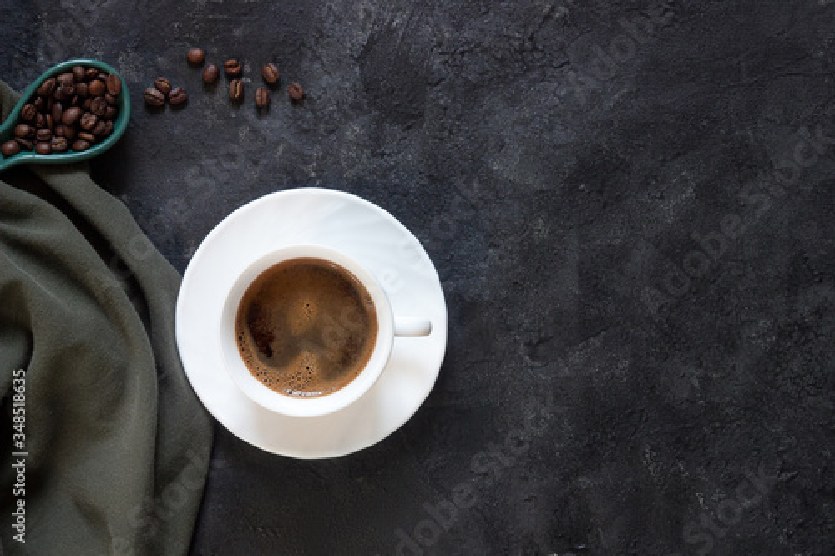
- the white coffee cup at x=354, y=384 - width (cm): 8.8
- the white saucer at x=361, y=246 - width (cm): 14.4
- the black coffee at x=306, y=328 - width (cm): 7.4
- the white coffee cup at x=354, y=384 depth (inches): 25.6
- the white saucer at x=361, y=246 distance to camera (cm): 66.0
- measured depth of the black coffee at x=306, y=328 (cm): 66.8
